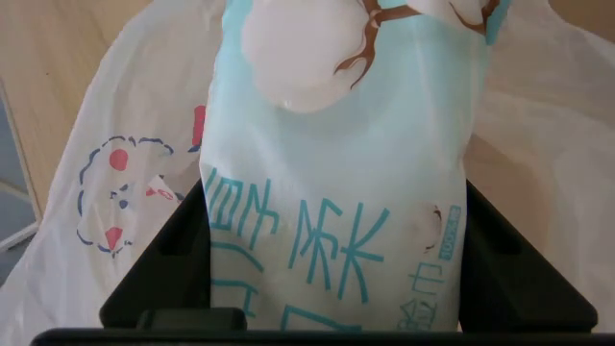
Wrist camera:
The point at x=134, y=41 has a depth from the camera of 285 millimeters.
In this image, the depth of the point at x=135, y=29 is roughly 292 millimeters.
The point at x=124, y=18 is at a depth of 329 millimeters.
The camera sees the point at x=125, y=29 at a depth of 295 millimeters.
